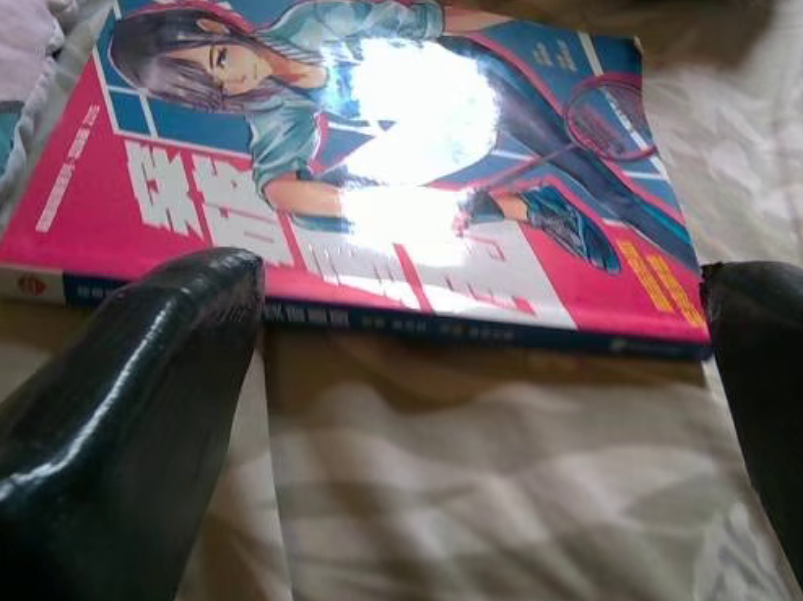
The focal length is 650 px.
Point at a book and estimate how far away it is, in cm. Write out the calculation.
Pixel: (436, 169)
Edges: (65, 111), (664, 168)
Apparent size = sqrt((664 - 65)^2 + (168 - 111)^2) = 602 px
Real size ≈ 20.3 cm
Depth = focal length * real size / apparent size = 650 * 20.3 / 602 = 21.9 cm
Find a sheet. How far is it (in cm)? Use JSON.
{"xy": [460, 488], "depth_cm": 17.2}
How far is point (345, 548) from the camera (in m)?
0.161
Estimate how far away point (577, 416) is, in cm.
19.1
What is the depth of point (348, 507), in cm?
16.4
